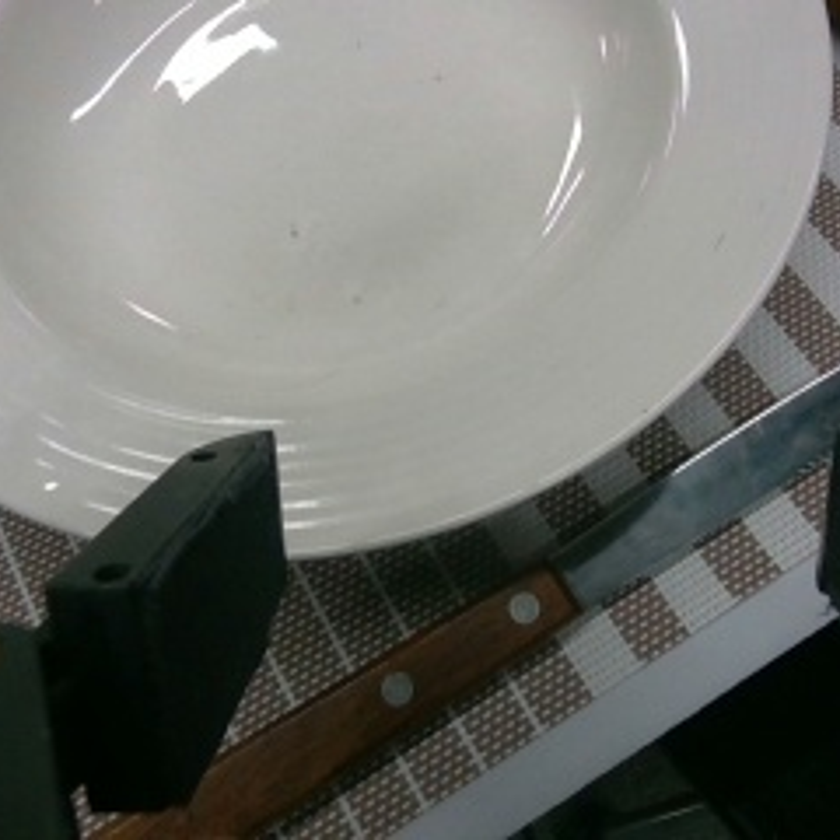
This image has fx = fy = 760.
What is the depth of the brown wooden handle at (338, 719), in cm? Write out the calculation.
True size ~ 1.3 cm
Opposite edges: (323, 695), (362, 757)
Size in pixels = sqrt((362 - 323)**2 + (757 - 695)**2) = 73 px
Depth = focal length * true size / size in pixels = 760 * 1.3 / 73 = 13.5 cm
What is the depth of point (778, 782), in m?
0.143
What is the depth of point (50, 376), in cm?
13.7
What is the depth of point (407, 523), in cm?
12.1
